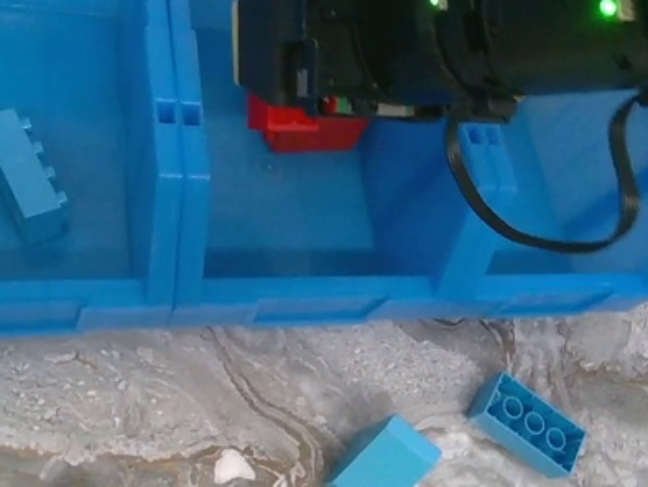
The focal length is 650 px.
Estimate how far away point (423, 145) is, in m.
0.358
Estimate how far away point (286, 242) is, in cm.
39.4
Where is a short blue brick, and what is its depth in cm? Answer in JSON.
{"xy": [507, 410], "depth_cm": 38.5}
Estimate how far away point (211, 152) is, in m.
0.401
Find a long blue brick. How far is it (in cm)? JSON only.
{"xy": [37, 201], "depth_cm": 32.3}
